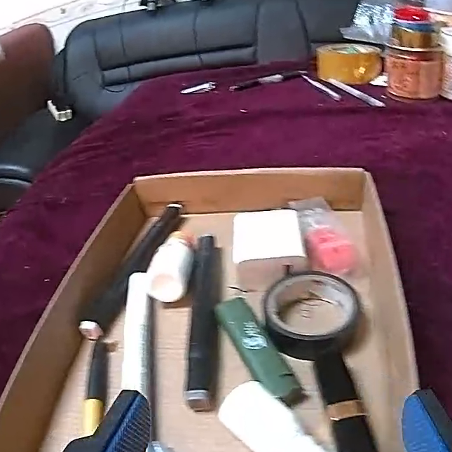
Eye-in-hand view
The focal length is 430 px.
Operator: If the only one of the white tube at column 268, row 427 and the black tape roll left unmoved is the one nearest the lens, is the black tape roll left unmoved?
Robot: no
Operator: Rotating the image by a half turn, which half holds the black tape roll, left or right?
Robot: left
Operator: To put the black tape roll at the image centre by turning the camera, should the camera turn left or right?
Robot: right
